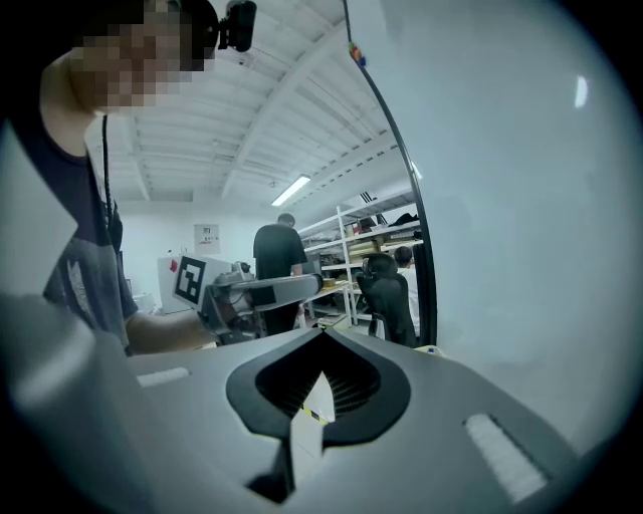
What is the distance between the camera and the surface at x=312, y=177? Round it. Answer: 286 centimetres.
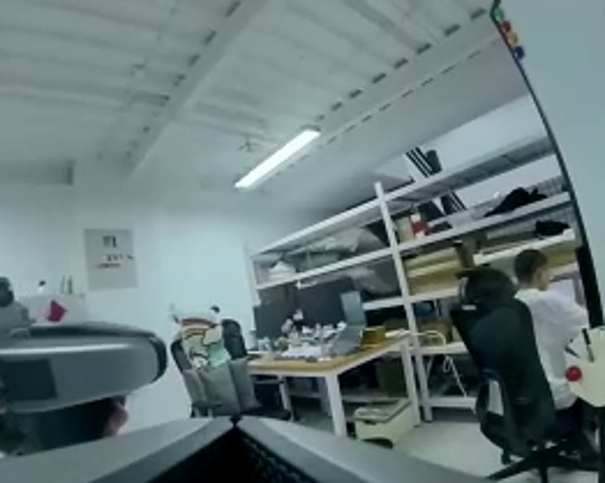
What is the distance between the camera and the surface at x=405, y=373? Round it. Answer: 277 centimetres.
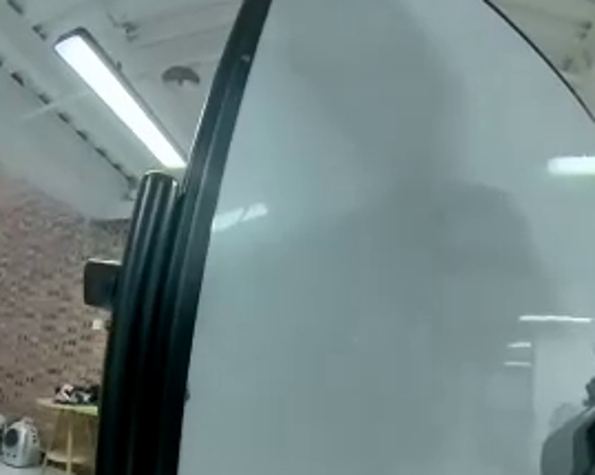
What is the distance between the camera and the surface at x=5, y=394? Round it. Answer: 259 centimetres.
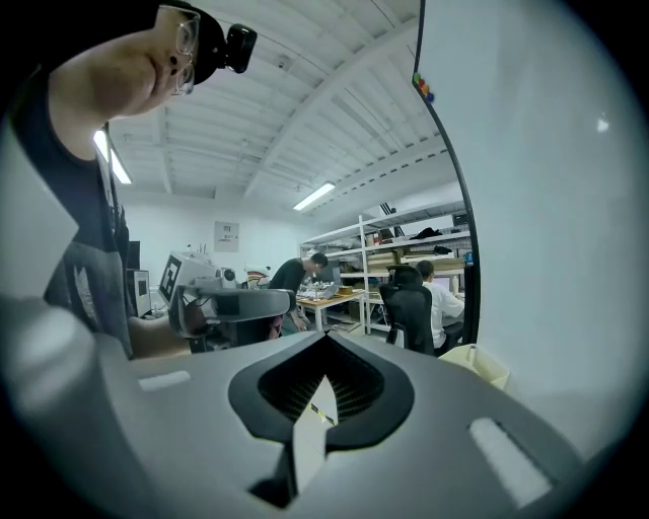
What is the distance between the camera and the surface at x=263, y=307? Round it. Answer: 13 centimetres.
